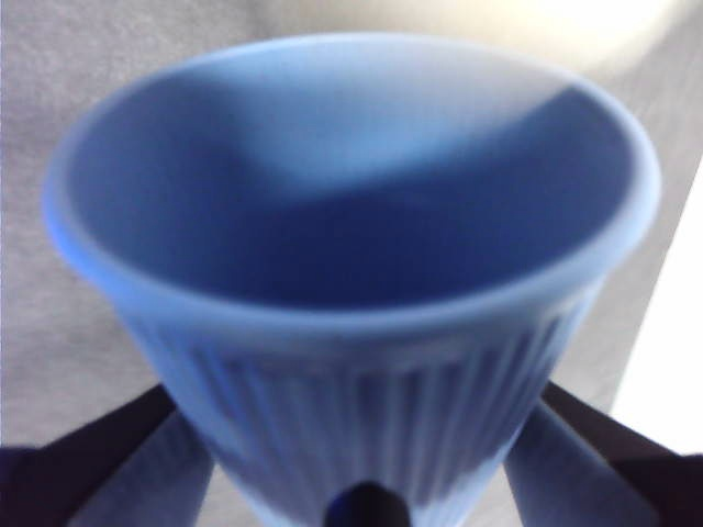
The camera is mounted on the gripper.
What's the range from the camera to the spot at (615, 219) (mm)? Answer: It's about 71 millimeters away.
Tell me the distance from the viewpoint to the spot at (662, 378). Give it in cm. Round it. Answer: Looks like 66 centimeters.
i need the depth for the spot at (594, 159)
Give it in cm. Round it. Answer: About 8 centimeters from the camera.
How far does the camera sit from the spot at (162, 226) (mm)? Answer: About 93 millimeters from the camera.
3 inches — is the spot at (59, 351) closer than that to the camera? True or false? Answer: False.
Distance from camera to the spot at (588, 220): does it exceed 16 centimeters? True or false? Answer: False.
